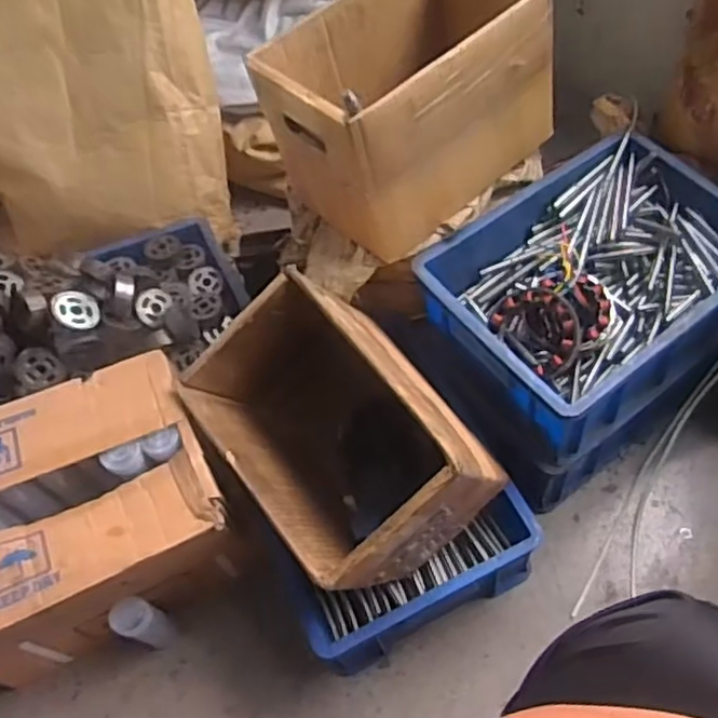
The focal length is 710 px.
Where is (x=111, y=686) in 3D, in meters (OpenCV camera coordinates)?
(-0.315, 0.435, 0.962)

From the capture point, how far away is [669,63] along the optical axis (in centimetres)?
126.5

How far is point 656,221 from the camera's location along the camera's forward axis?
0.960m

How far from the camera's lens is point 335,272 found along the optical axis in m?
0.934

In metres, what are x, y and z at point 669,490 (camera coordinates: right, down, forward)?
(0.477, 0.201, 0.996)

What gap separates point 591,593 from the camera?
3.032ft

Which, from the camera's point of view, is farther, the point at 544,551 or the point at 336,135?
the point at 544,551

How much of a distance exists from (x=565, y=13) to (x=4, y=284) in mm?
1158

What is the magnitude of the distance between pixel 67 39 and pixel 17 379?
556 mm

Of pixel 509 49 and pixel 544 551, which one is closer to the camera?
pixel 509 49

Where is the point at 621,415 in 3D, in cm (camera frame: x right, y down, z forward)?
(34.9, 7.5, 88.1)

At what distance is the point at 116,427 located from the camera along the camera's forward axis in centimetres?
86.6

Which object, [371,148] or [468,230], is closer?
[371,148]

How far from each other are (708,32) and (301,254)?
684 millimetres

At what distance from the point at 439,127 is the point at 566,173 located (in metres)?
0.247

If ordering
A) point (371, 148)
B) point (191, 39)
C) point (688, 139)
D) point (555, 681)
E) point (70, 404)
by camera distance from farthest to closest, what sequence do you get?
point (191, 39), point (688, 139), point (70, 404), point (371, 148), point (555, 681)

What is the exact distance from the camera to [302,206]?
39.80 inches

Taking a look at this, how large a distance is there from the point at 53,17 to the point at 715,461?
1.221 meters

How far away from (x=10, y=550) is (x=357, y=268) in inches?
19.65

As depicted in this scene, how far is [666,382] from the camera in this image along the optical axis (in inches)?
36.47

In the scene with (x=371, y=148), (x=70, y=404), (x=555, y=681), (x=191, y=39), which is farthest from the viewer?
(x=191, y=39)

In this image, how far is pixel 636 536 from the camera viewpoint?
3.145ft

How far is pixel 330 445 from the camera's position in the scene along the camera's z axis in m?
0.952
